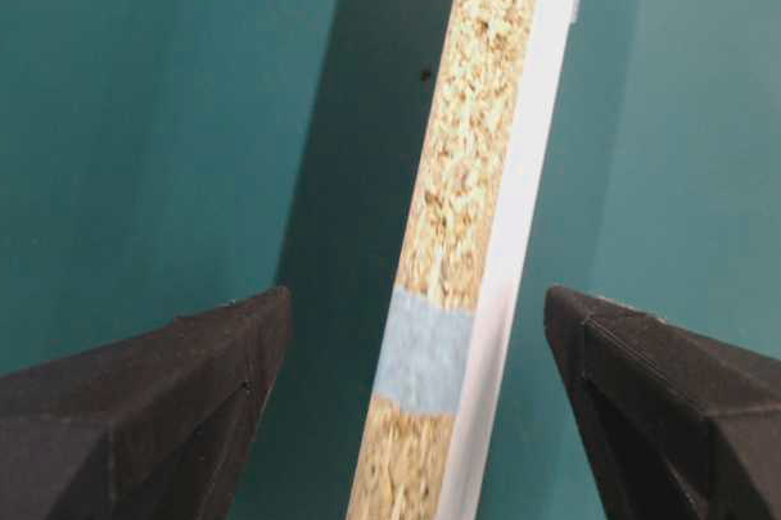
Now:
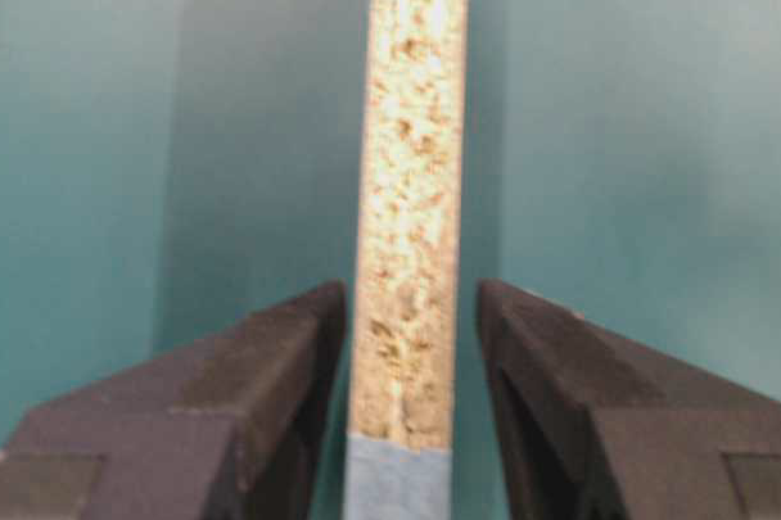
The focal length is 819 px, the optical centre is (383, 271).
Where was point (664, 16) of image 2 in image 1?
out of view
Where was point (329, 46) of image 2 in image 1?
out of view
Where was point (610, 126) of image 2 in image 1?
out of view
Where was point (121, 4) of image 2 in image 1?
out of view
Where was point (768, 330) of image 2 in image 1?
out of view
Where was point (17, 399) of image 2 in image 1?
out of view
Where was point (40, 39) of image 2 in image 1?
out of view
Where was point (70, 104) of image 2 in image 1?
out of view
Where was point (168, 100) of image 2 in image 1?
out of view
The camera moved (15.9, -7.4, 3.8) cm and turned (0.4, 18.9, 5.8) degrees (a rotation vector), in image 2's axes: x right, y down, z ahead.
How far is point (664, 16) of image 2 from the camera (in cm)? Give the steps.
Match in image 1: out of view, so can't triangulate
Estimated depth ≈ 18.0 cm
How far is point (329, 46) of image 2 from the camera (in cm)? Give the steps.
Match in image 1: out of view, so can't triangulate
Estimated depth ≈ 17.3 cm
